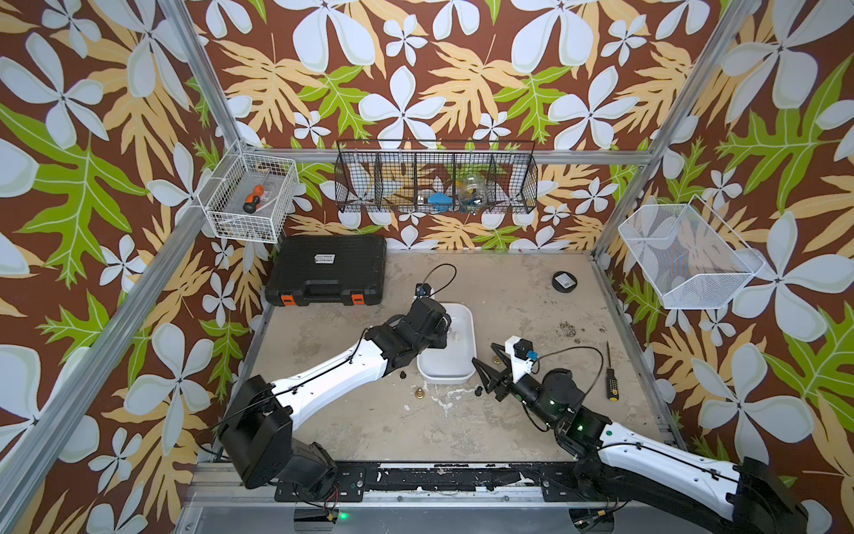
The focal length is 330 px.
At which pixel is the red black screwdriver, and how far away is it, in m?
(252, 201), 0.809 m
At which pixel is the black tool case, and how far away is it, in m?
(303, 269), 1.107 m
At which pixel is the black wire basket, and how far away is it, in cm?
(402, 175), 101.0 cm
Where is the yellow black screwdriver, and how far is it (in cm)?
(611, 382), 89.2 cm
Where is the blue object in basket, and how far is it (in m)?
(440, 201), 0.959 m
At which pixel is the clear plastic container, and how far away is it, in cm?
(473, 192), 100.0 cm
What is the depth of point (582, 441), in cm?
58.7
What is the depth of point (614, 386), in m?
0.882
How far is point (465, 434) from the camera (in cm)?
83.2
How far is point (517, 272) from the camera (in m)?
1.186
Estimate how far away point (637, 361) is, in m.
0.996
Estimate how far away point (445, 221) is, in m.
1.165
